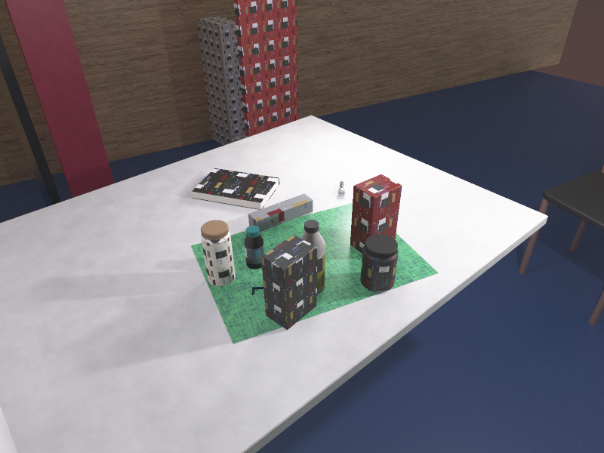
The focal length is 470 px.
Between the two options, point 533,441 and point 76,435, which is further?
point 533,441

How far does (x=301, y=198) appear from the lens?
1.283 meters

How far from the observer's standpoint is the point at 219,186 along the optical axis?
4.501 feet

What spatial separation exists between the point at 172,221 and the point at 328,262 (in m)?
0.451

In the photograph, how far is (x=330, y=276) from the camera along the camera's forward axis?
1.079m

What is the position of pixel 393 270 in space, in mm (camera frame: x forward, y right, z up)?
(1006, 197, -95)

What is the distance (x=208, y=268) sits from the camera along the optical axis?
1029mm

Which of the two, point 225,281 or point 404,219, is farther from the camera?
point 404,219

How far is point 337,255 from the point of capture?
3.746ft

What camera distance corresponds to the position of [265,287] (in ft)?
3.051

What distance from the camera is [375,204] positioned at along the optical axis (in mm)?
1044

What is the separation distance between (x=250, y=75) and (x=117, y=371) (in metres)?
1.864

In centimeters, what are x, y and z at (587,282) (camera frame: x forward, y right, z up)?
(224.5, 136.5, -26.9)

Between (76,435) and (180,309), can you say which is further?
(180,309)

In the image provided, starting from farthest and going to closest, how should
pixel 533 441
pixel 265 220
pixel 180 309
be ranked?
pixel 533 441
pixel 265 220
pixel 180 309

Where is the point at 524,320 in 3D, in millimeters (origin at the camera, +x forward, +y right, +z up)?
(2052, 973, -411)

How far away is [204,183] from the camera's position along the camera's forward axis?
4.564 ft

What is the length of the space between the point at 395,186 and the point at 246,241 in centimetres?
36.3

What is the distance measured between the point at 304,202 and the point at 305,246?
37.0 cm

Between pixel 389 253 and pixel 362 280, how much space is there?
4.08 inches

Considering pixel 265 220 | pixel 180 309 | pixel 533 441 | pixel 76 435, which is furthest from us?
pixel 533 441

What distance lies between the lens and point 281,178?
1.458 metres

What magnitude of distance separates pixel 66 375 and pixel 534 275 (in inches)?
83.43
